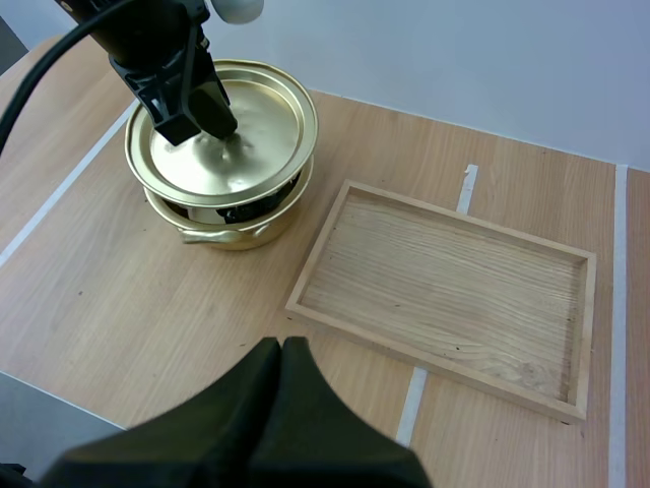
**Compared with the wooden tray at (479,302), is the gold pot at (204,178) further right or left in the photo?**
left

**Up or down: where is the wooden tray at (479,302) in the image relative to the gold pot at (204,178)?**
down

